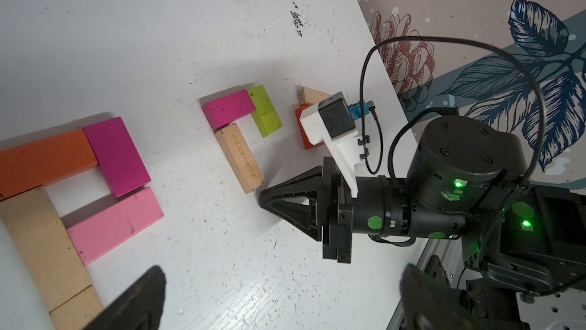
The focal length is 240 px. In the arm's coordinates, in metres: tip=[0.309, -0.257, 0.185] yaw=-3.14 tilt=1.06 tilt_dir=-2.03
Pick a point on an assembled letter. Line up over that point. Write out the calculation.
Assembled letter: pixel (115, 153)
Where the gripper would land: (162, 263)
Offset right in the image ≈ -0.057 m
Offset up in the image ≈ 0.079 m
Image right, in the arm's axes = (cos(yaw), sin(yaw)) = (cos(-3.14), sin(-3.14)) = (-1.000, -0.002)
Image up, in the arm's axes = (-sin(yaw), cos(yaw)) = (0.002, -1.000)
Move = offset right · image right + offset up · image up = -0.057 · (-1.000, -0.002) + 0.079 · (0.002, -1.000) = (0.057, -0.079) m
Target = tip + move = (0.309, -0.257) + (0.057, -0.079) = (0.366, -0.336) m
Distance to move = √(0.057² + (-0.079)²) = 0.097 m
Lined up to begin with (within 0.02 m)? 0.097 ≥ 0.02, so no
